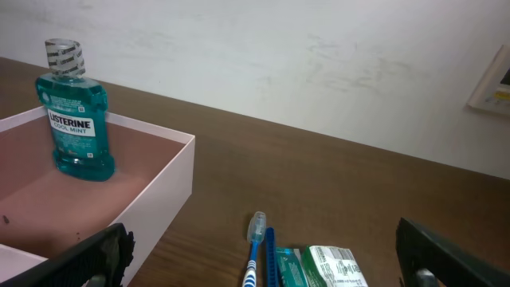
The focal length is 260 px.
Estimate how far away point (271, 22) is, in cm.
53.6
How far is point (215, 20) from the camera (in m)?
0.56
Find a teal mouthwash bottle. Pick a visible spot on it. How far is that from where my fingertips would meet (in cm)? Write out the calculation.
Where the fingertips would meet: at (252, 237), depth ~ 9.5 cm
Teal mouthwash bottle: at (77, 112), depth ~ 29.4 cm
Forward = object depth - fingertip depth = 29.4 - 9.5 = 19.9 cm
Right of the fingertips ~ -20.1 cm
Down from the fingertips ~ -7.0 cm
Distance = sqrt(forward**2 + right**2 + down**2) = sqrt(19.9**2 + (-20.1)**2 + (-7.0)**2) = 29.1 cm
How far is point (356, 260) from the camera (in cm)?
31.3
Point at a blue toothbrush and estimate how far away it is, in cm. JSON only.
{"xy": [254, 249], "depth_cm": 29.3}
